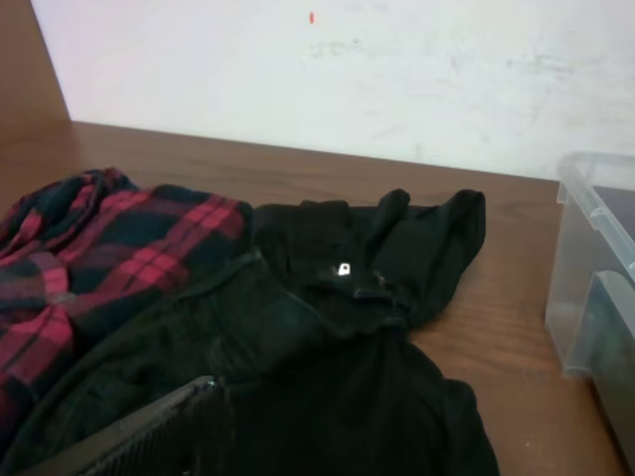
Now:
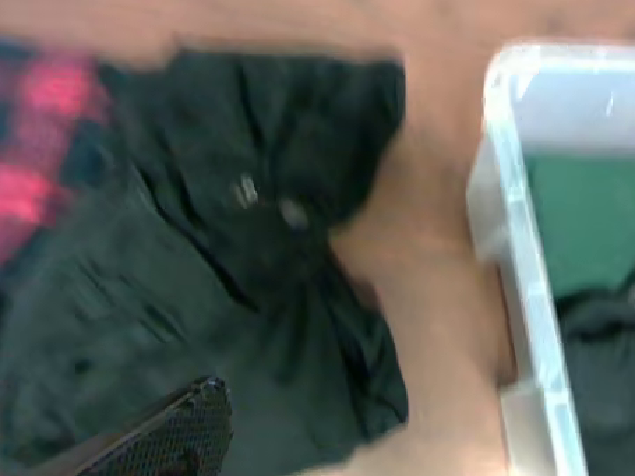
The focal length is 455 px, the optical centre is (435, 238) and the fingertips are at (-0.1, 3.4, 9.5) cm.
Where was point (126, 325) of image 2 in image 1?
[202, 348]
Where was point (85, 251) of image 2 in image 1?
[186, 294]
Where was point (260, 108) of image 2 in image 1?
[362, 224]
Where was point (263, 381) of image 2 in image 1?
[328, 422]
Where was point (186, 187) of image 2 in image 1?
[290, 264]
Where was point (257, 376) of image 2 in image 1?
[323, 418]
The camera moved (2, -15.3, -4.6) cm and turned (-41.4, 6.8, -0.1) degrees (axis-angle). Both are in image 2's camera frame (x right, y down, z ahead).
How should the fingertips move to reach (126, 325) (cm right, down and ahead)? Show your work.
In image 1: (202, 348)
Lens distortion: small
Without the rotation = (202, 348) rotated by (41.4, -6.8, 0.1) degrees = (98, -8)
Parallax in y = -8 - 325 = -333 px
Pixels from centre = -8 - 238 = -246 px
Depth = (focal length * move down - pixels from centre * move ahead) / parallax = (455 * (-15.3) - (-246) * (-4.6)) / (-333) = (-6961.5 - 1131.6) / (-333) = -8093.1 / (-333) = 24.3 cm
Right of the camera: about -16.8 cm
Down from the camera: about 4.7 cm
Offset = (right, down, depth) - fingertips = (-16.8, 4.7, 24.3) - (-0.1, 3.4, 9.5) = (-16.7, 1.3, 14.8) cm
Is that point where the fingertips would close? no
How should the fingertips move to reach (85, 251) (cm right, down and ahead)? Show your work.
In image 1: (186, 294)
Lens distortion: small
Without the rotation = (186, 294) rotated by (41.4, -6.8, 0.1) degrees = (45, -87)
Parallax in y = -87 - 251 = -338 px
Pixels from centre = -87 - 238 = -325 px
Depth = (focal length * move down - pixels from centre * move ahead) / parallax = (455 * (-15.3) - (-325) * (-4.6)) / (-338) = (-6961.5 - 1495) / (-338) = -8456.5 / (-338) = 25.0 cm
Right of the camera: about -19.5 cm
Down from the camera: about 0.7 cm
Offset = (right, down, depth) - fingertips = (-19.5, 0.7, 25.0) - (-0.1, 3.4, 9.5) = (-19.4, -2.7, 15.5) cm
Is that point where the fingertips would close? no
